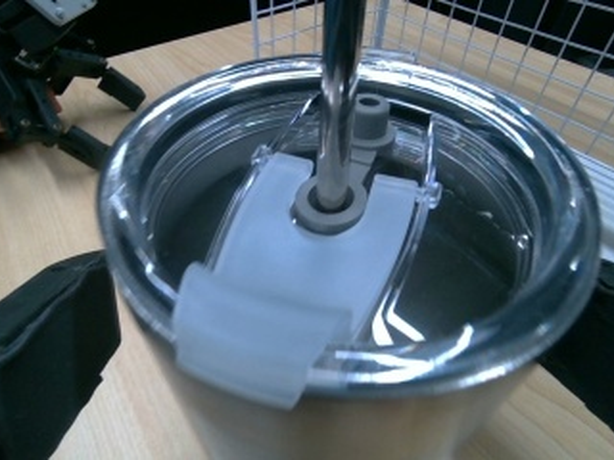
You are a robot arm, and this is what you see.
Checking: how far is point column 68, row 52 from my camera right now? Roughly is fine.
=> 13in
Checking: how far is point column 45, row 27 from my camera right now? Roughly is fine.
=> 11in
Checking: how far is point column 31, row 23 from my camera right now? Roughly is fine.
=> 11in
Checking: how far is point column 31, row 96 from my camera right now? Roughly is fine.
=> 11in
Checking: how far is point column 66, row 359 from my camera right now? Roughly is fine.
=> 3in
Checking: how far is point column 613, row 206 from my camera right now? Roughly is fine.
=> 12in
